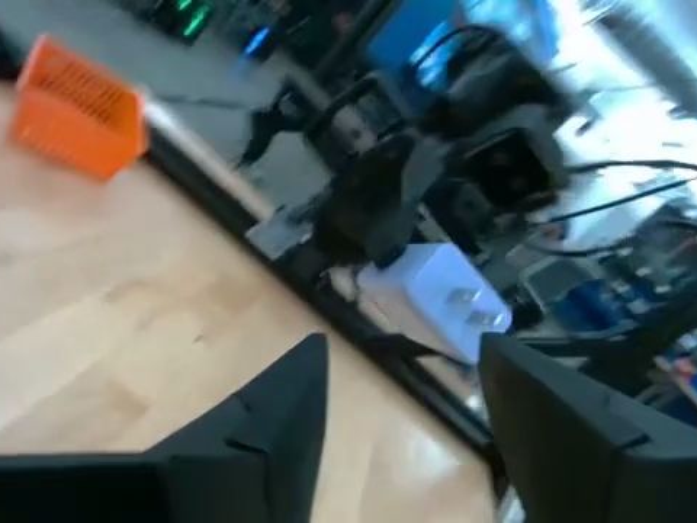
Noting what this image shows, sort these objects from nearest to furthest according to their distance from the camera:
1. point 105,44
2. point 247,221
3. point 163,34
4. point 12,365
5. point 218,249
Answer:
point 12,365
point 218,249
point 247,221
point 105,44
point 163,34

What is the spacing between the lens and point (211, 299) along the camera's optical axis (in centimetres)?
47.7

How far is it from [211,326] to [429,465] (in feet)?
0.963

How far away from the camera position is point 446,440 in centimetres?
60.4

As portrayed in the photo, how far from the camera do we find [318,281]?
0.613 m

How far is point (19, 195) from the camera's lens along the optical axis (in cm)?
39.7

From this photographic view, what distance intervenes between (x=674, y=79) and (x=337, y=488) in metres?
4.544

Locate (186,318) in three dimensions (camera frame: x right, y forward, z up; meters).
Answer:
(-0.147, 0.430, -0.052)

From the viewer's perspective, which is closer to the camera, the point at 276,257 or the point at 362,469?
the point at 362,469

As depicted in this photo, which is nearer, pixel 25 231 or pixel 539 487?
pixel 539 487

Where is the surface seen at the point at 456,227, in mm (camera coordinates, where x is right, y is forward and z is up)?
(64, 278, 20)

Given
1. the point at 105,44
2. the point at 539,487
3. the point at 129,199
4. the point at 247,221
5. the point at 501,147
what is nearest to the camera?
the point at 539,487

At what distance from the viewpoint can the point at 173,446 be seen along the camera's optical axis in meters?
0.059

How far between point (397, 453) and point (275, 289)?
0.237m

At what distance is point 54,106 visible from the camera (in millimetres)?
429

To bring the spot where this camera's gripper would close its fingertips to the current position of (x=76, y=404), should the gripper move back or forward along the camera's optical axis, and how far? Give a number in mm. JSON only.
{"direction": "forward", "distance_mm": 187}

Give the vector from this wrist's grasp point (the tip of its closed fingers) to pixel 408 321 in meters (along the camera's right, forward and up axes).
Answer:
(0.012, 0.080, -0.004)

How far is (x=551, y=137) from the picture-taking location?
25.9cm

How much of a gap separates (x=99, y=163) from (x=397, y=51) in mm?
743

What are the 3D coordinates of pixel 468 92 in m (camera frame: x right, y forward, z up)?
(0.082, 0.320, 0.115)

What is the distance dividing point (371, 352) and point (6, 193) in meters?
0.427

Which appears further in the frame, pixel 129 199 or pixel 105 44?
pixel 105 44

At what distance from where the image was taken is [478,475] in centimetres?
59.4

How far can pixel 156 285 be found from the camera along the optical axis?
17.06 inches

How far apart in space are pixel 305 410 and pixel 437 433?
572 millimetres

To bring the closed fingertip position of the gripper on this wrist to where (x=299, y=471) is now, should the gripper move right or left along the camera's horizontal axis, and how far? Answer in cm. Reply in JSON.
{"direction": "left", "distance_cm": 2.0}

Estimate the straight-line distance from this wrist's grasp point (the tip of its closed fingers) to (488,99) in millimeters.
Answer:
249
